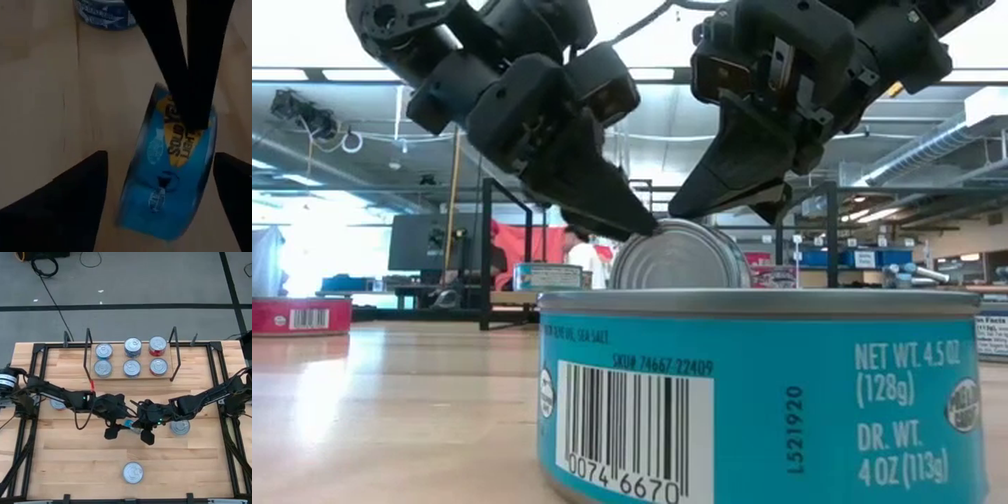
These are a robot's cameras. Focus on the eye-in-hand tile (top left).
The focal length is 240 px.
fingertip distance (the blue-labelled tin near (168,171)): 1 centimeter.
